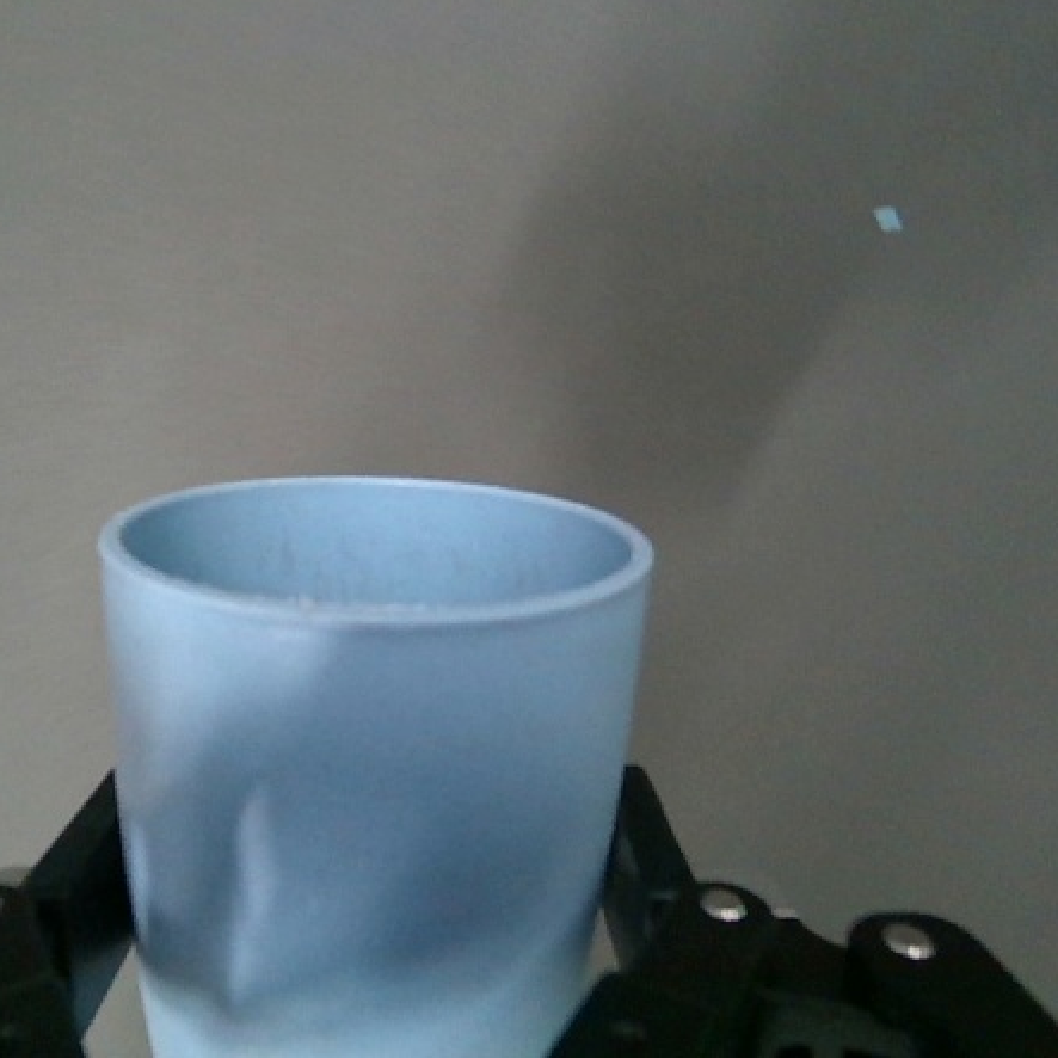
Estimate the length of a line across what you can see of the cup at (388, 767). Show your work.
Physical size ≈ 6.6 cm
Edges: (118, 767), (622, 767)
Size in pixels = 622 - 118 = 504 px
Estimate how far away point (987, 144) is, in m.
0.289
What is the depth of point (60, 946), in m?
0.118
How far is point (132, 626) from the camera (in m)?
0.108
